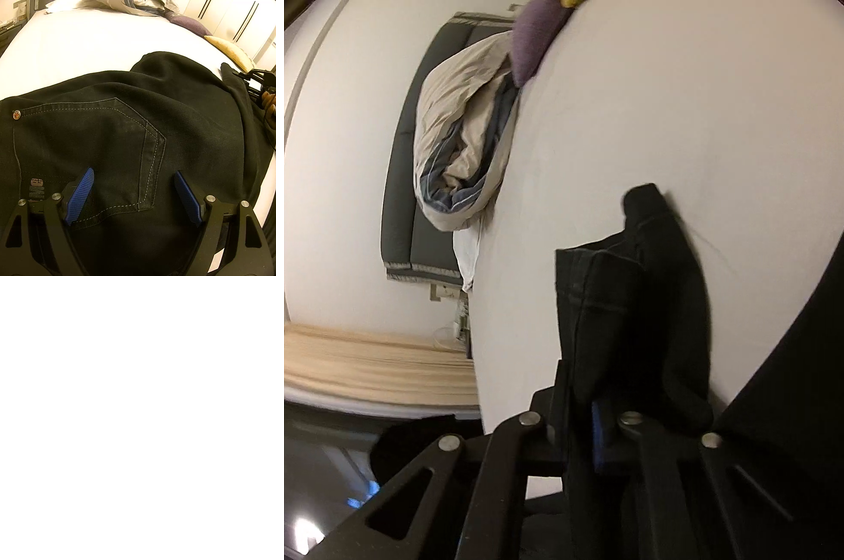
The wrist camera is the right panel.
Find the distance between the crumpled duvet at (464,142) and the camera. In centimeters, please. 75.4 cm.
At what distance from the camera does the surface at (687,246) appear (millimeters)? 134 mm.
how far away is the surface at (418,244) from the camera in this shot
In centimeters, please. 161.3 cm.
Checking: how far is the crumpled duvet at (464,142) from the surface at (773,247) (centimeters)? 90.3 cm.
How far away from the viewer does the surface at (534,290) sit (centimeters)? 37.3 cm.
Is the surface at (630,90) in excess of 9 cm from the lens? Yes.
